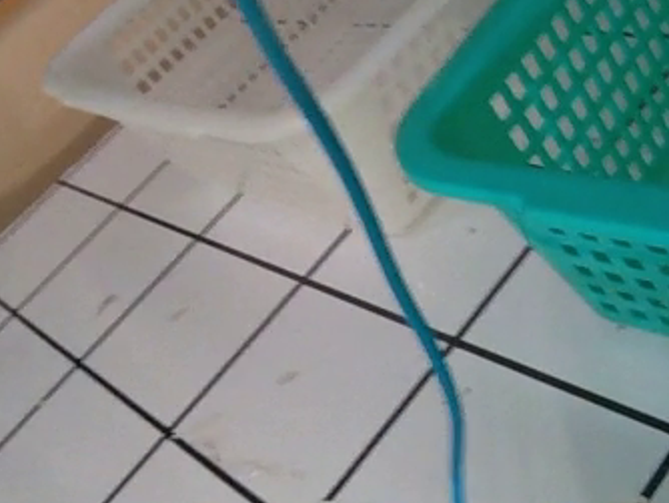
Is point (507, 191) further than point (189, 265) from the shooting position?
No

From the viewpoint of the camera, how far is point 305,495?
0.996ft

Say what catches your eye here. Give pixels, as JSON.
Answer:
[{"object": "blue cable", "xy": [373, 233]}]

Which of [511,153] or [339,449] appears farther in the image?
[339,449]

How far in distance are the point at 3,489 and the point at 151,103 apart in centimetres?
20.8

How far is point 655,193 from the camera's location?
189 millimetres

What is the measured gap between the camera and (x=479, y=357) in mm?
314

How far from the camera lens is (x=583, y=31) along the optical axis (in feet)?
0.968

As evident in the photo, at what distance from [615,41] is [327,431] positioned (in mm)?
188

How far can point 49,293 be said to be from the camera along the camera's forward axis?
19.94 inches

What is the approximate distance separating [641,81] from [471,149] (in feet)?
0.334

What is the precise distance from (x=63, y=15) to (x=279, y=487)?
50.8 cm

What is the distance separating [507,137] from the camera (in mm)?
272

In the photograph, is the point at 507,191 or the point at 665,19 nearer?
the point at 507,191

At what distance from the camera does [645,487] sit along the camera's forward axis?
247 millimetres

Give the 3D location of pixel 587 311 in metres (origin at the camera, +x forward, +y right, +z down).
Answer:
(0.307, 0.098, 0.024)

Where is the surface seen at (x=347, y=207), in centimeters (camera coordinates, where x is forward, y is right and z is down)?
(36.9, 0.6, -2.0)

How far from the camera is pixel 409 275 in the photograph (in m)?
0.366
